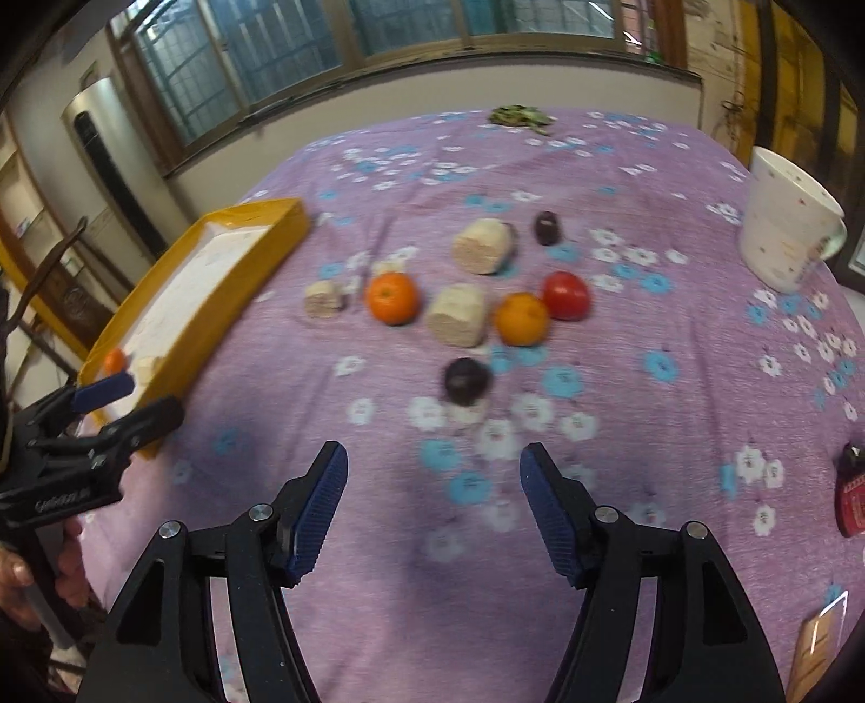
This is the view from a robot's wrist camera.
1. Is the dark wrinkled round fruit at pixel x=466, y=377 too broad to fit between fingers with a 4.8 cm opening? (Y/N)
N
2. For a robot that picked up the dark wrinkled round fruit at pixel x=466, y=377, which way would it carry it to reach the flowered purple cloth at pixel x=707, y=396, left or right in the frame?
Right
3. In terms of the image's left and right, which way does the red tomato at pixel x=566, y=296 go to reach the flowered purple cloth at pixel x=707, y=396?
Right
